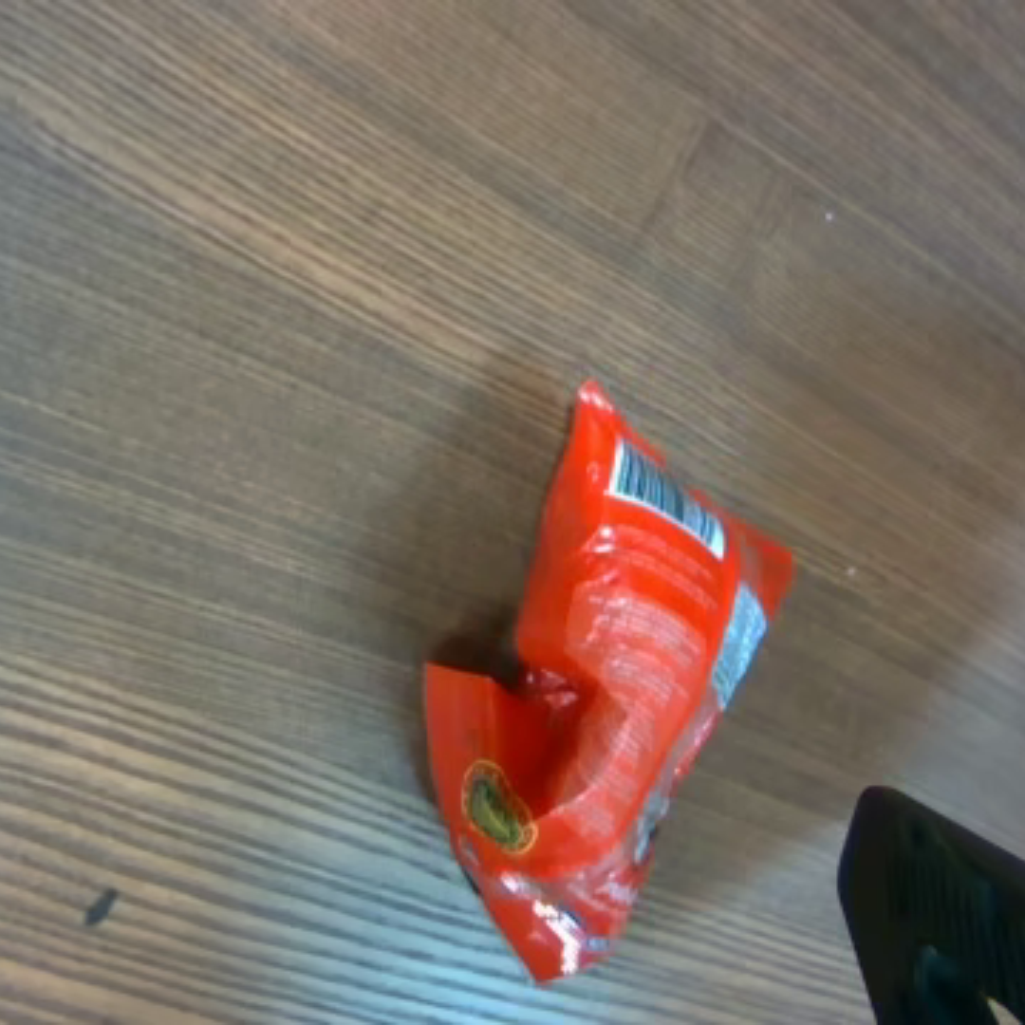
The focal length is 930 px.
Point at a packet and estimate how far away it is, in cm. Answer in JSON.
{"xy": [656, 582], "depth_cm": 24.3}
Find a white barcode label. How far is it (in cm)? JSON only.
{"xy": [644, 485], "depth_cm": 25.1}
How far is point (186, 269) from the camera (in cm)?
23.5
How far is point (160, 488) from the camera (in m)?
0.25
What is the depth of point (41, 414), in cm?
23.4
